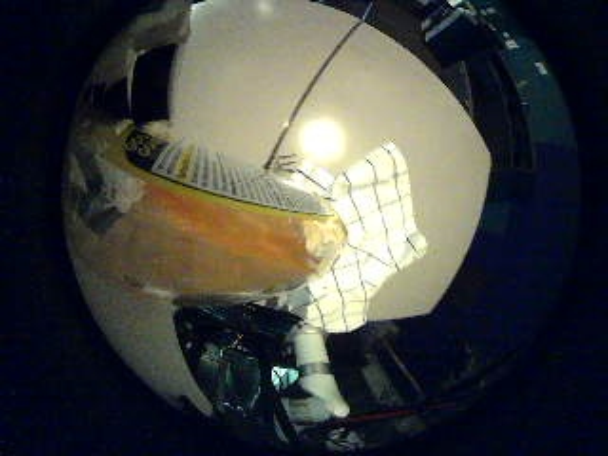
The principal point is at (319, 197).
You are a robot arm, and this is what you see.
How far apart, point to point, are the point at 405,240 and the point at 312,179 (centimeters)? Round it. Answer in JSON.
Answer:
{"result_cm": 27}
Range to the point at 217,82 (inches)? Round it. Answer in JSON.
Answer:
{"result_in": 8}
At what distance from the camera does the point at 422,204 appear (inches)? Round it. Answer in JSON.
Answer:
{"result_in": 13}
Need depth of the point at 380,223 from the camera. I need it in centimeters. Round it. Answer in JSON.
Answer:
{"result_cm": 30}
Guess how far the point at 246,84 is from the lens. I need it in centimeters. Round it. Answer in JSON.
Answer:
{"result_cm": 23}
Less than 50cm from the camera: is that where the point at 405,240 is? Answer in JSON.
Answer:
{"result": true}
